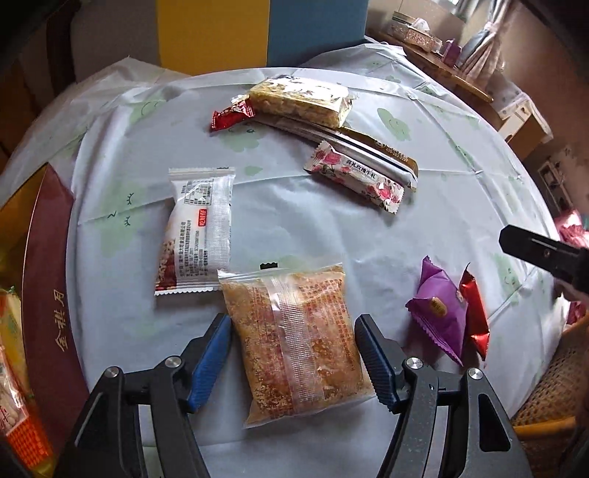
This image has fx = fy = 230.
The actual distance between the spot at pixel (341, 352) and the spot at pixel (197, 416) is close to 8.9 centimeters.
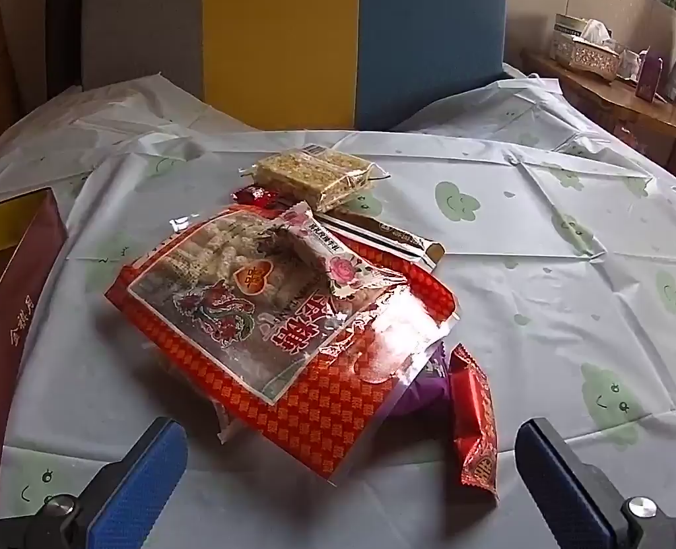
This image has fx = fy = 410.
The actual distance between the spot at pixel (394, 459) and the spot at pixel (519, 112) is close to 79.0 centimeters.
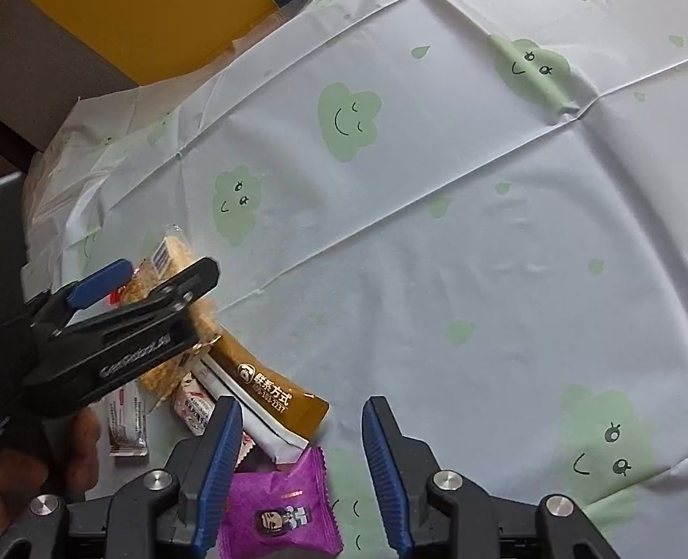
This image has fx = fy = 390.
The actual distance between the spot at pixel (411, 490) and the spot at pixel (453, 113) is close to 19.4 centimeters.
